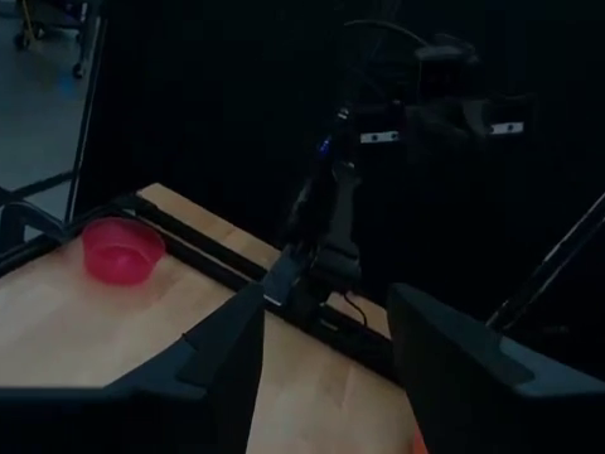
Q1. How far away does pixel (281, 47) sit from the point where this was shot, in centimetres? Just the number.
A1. 111

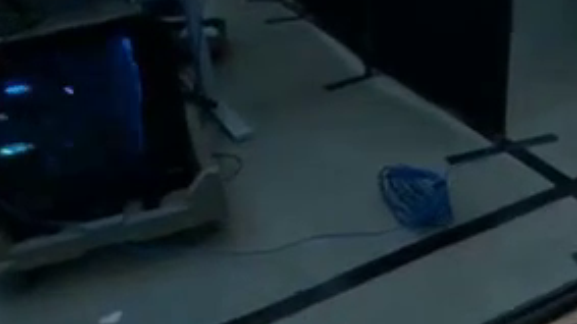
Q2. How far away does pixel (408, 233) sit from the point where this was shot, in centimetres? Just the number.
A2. 198

